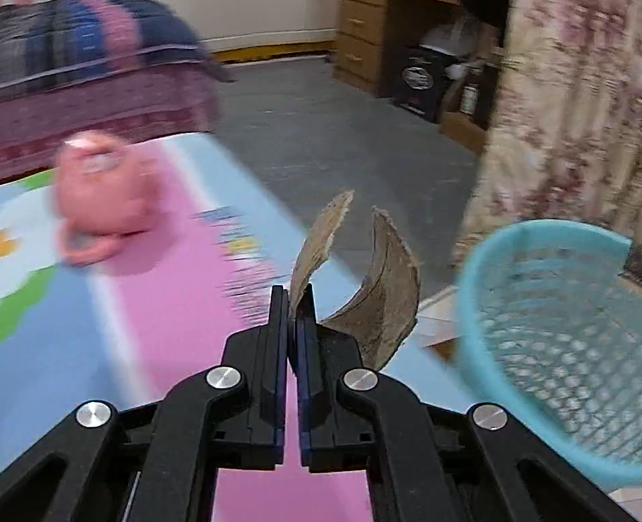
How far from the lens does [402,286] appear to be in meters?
0.14

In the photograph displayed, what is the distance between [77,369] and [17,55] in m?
0.94

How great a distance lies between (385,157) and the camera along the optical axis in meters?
1.49

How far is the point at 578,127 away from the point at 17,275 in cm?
94.5

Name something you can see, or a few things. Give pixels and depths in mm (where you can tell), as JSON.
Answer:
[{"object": "light blue mesh basket", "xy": [586, 345]}, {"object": "wooden desk", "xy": [384, 17], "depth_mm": 1684}, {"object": "pink pig mug", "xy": [103, 186], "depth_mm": 264}, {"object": "cartoon-print table", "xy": [183, 306], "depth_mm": 261}]

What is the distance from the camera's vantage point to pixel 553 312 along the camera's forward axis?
1.255ft

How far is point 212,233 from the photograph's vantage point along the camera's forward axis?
314 millimetres

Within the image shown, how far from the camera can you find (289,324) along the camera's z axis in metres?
0.11

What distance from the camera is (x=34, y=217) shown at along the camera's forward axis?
307mm

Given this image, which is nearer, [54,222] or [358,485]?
[358,485]

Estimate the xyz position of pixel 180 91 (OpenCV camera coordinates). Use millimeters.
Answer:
(-353, -420, 939)

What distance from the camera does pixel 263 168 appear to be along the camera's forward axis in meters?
1.37

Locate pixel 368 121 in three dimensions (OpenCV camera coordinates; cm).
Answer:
(21.5, -60.3, 173.9)

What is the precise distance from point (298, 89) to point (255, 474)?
2.05 meters

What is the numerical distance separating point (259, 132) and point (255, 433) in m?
1.62

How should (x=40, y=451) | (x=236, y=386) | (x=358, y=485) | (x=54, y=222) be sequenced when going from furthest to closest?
1. (x=54, y=222)
2. (x=358, y=485)
3. (x=236, y=386)
4. (x=40, y=451)

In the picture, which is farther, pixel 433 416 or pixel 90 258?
pixel 90 258

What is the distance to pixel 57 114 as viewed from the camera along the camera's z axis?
80.6 cm
